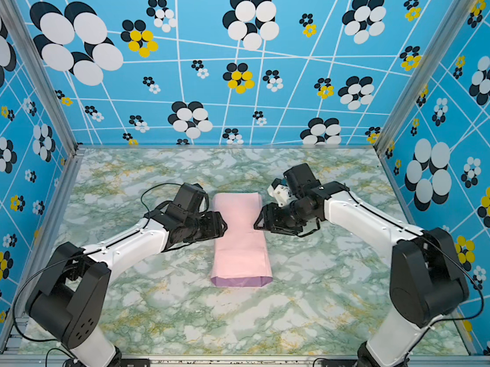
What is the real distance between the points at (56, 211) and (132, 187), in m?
0.265
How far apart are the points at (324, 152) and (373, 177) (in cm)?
18.9
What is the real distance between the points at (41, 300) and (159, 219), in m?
0.253
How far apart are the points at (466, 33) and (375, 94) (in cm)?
28.3
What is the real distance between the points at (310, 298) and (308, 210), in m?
0.324
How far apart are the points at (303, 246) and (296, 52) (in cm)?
59.2
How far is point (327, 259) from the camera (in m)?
0.942
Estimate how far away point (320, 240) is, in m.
0.984
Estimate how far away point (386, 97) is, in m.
1.094
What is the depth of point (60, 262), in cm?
47.5
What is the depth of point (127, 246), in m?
0.545
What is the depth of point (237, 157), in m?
1.201
